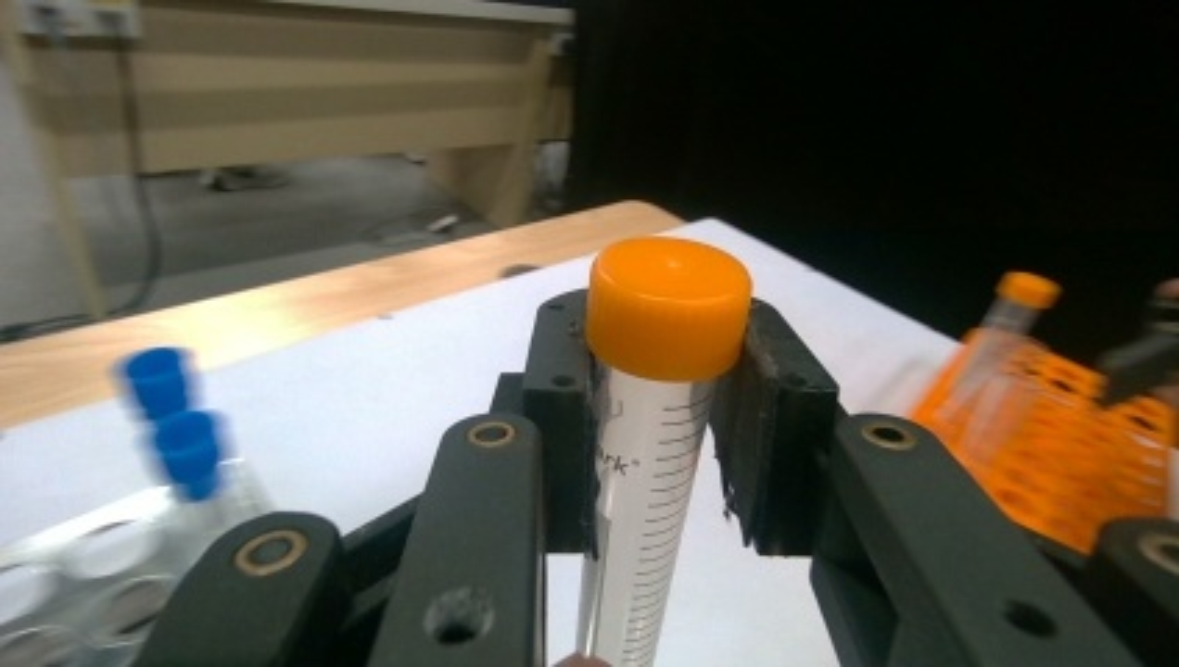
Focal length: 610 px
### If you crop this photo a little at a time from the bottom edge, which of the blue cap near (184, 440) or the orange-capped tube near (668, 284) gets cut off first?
the blue cap

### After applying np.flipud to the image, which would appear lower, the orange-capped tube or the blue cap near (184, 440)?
the orange-capped tube

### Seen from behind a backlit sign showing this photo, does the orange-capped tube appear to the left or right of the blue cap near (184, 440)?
left

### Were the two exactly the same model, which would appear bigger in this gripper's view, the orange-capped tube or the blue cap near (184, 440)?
the orange-capped tube

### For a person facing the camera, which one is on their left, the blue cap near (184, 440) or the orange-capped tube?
the orange-capped tube

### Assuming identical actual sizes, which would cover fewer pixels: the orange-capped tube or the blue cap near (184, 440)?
the blue cap

